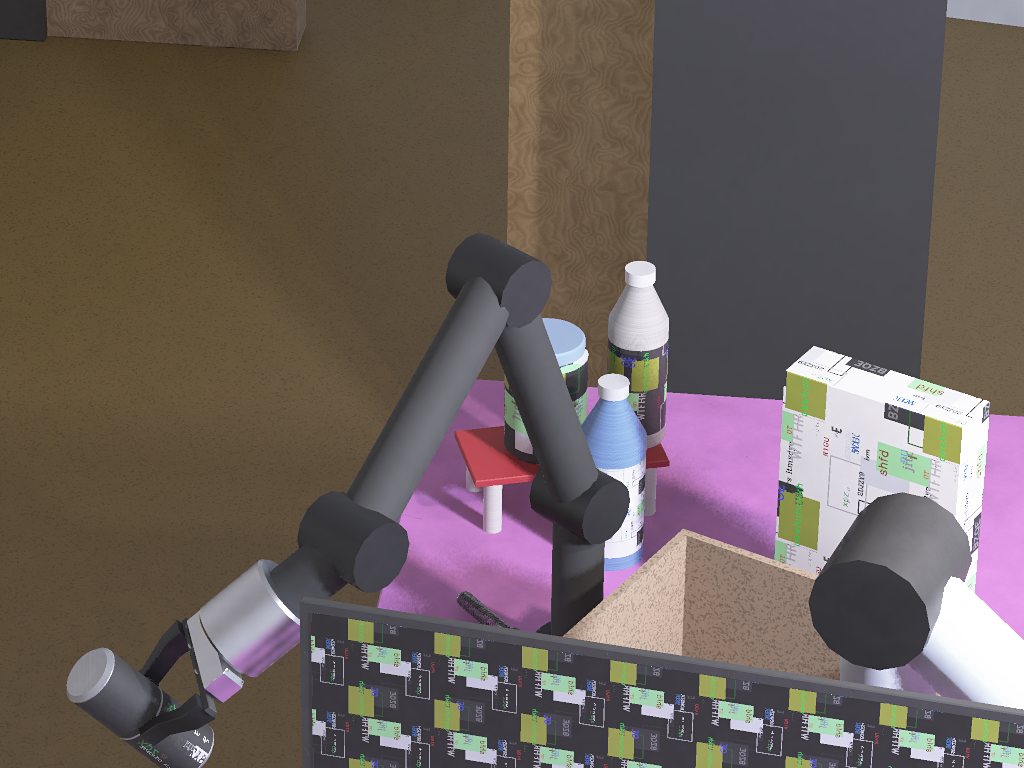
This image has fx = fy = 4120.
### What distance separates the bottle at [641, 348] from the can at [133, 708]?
~82 centimetres.

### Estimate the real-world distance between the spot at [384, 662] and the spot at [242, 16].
~369 centimetres.

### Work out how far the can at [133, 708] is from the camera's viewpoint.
~342 centimetres.

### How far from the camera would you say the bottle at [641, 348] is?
~404 centimetres.

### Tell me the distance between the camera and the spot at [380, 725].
~320 centimetres.

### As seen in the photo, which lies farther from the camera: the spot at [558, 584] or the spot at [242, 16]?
The spot at [242, 16].

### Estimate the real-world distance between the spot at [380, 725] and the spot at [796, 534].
~74 centimetres.

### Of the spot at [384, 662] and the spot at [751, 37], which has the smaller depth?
The spot at [384, 662].

